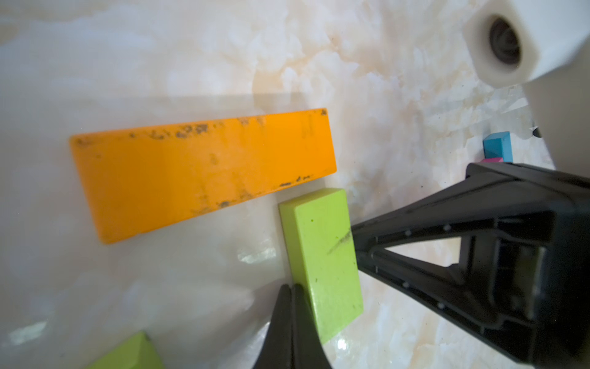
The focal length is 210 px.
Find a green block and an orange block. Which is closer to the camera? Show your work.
Green block: at (322, 255), depth ≈ 8.8 cm
Orange block: at (204, 172), depth ≈ 6.7 cm
Compare the depths: 6.7 < 8.8
Closer: orange block
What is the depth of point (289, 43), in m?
0.100
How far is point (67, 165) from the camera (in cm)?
6.1
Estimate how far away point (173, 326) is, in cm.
7.4
